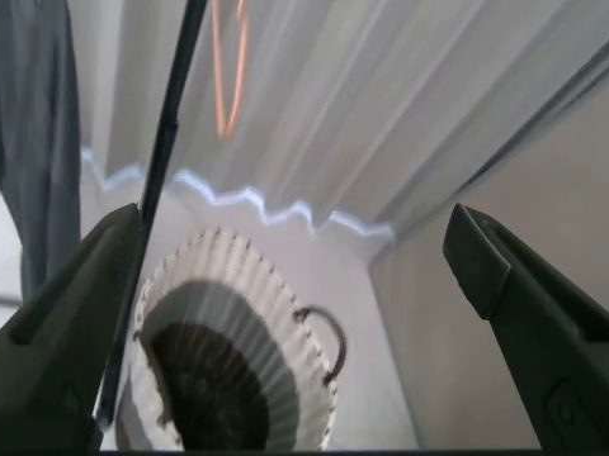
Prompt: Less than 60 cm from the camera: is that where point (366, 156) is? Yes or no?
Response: no

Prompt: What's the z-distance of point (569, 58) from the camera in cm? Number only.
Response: 119.9

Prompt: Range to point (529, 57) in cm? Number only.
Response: 117.8

